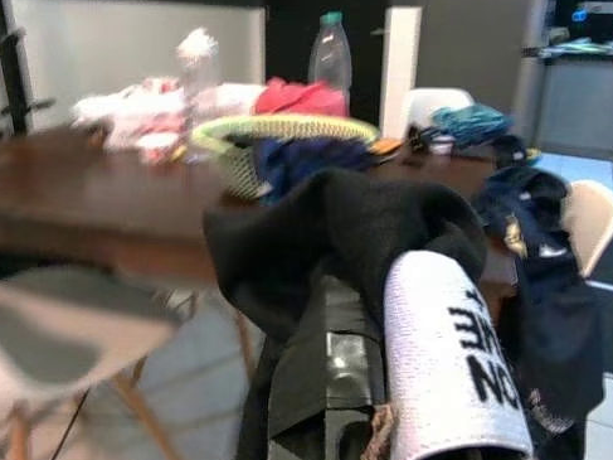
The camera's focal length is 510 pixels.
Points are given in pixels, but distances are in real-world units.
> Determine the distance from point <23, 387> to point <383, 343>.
75.5 cm
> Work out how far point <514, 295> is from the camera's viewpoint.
About 59.4 cm.
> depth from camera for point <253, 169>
I'd say 64.9 cm.
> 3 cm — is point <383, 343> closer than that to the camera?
no
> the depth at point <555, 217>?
74.9 cm or so.
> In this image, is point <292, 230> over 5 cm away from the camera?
yes
